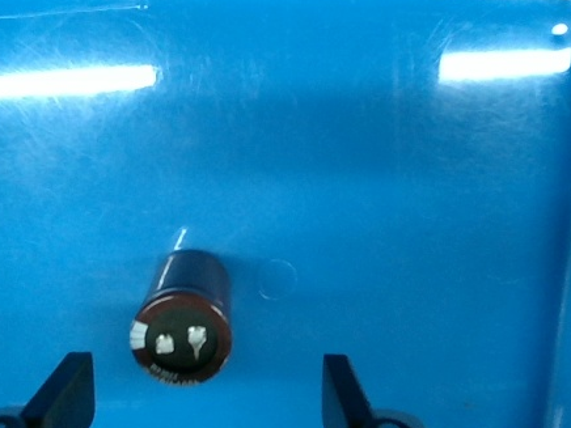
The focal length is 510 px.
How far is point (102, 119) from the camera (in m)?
0.182
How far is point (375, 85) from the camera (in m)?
0.183
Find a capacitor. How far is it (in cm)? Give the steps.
Location: (184, 320)
Opposite edges: (150, 294), (232, 334)
Apparent size = √((232 − 150)² + (334 − 294)²) = 91 px
Physical size ≈ 2.6 cm
Depth = focal length × physical size ÷ apparent size = 510 × 2.6 ÷ 91 = 14.6 cm
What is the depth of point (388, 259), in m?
0.194
